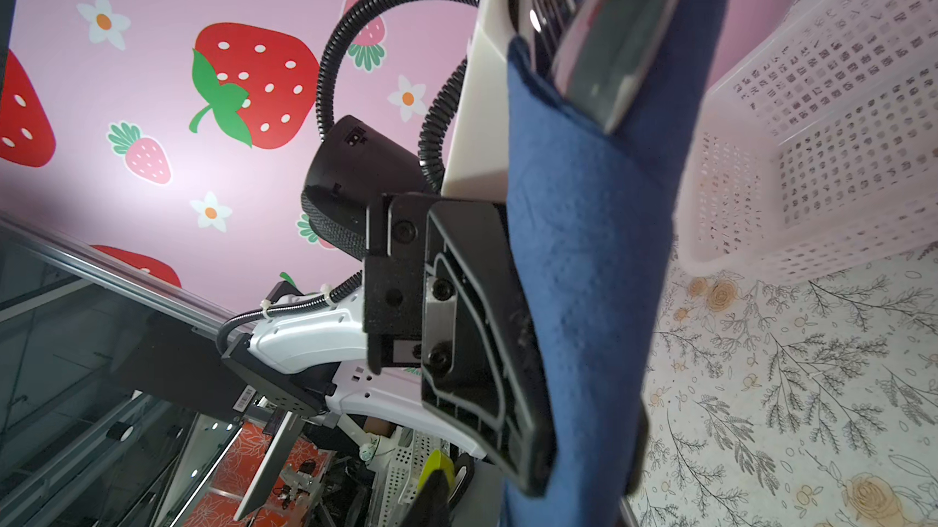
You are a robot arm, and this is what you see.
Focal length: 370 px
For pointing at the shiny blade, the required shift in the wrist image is up.
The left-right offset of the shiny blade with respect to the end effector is 17 millimeters to the right.
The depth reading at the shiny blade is 57 millimeters.
